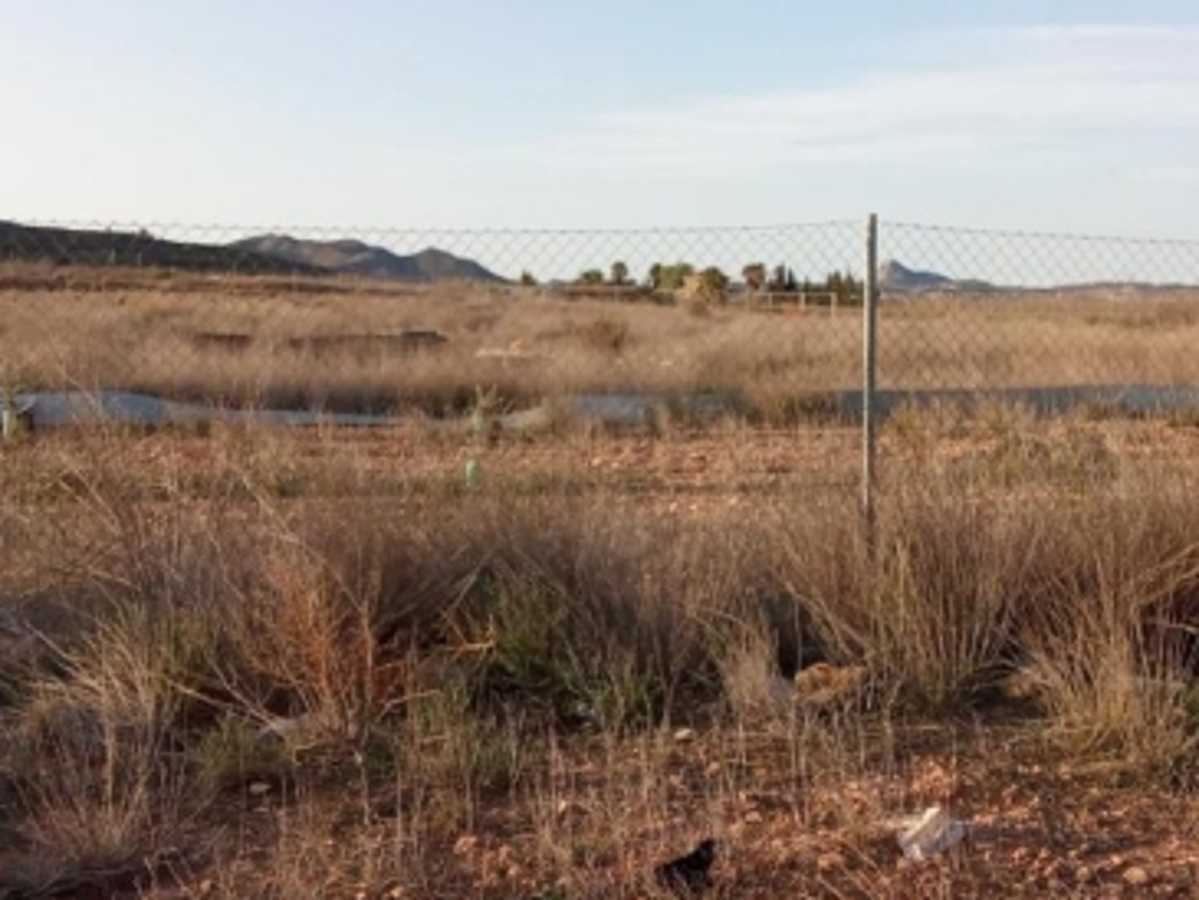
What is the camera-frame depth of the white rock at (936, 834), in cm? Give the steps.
Opposite edges: (902, 857), (963, 819)
Actual size parallel to the image plane: about 22.6 cm
Apparent size = sqrt((963 - 902)^2 + (857 - 819)^2) = 72 px
Focal length: about 1530 px
Depth = focal length * actual size / apparent size = 1530 * 22.6 / 72 = 480.2 cm
